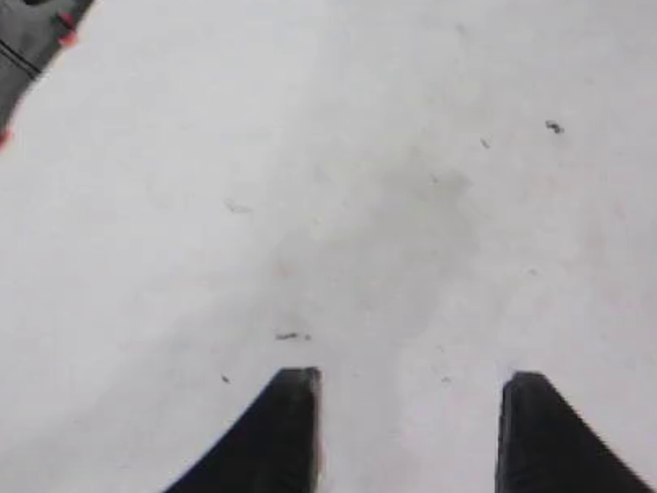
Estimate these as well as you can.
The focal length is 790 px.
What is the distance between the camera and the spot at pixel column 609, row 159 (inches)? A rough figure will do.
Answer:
About 14 inches from the camera.
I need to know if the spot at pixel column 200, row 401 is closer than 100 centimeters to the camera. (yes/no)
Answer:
Yes
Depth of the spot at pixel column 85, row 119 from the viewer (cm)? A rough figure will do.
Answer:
Roughly 71 centimeters.
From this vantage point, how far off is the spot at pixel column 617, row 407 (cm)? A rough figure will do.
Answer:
It's roughly 29 centimeters from the lens.
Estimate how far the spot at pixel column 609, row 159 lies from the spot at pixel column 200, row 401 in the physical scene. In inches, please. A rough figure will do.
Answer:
Roughly 10 inches in a straight line.
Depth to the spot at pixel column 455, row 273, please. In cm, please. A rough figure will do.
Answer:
The camera is 37 centimeters from the spot at pixel column 455, row 273.
